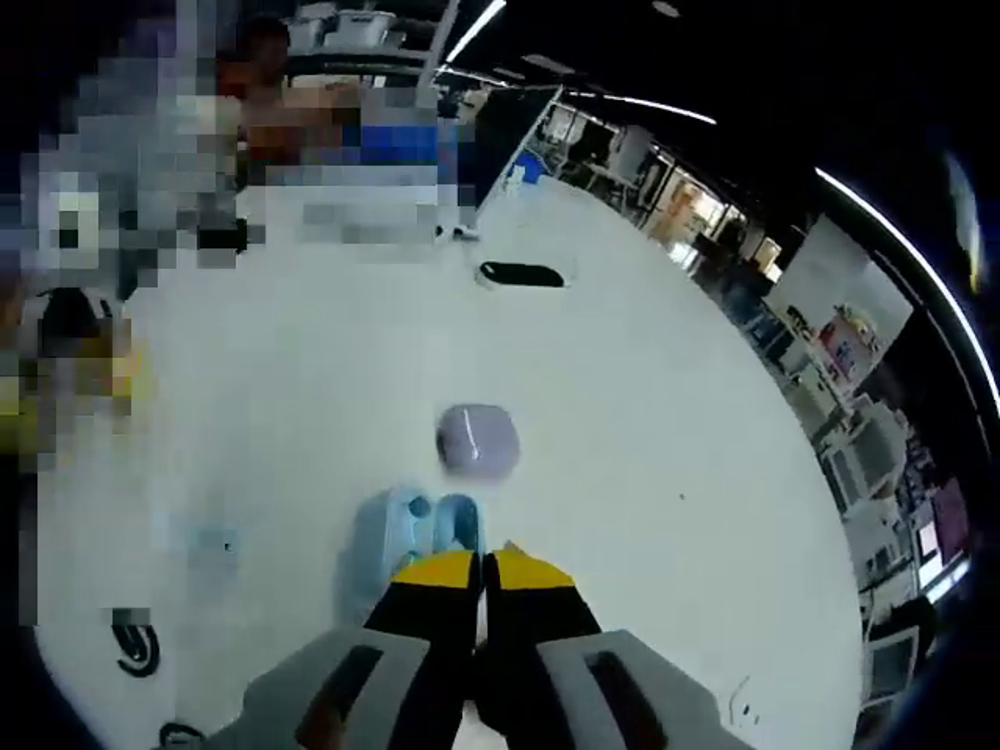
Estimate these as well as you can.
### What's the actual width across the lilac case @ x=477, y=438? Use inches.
about 2.1 in

